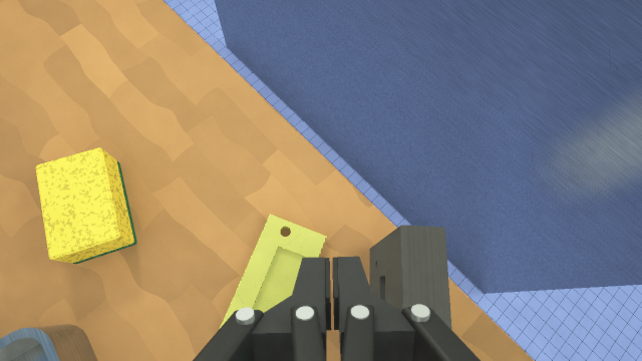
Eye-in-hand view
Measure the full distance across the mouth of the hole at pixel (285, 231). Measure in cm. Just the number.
1.0
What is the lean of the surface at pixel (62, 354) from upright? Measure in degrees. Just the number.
1
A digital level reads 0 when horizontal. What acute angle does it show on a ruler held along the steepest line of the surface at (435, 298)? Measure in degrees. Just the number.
0
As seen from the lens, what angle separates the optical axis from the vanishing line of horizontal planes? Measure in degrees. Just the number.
71
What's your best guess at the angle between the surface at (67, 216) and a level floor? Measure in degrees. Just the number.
0
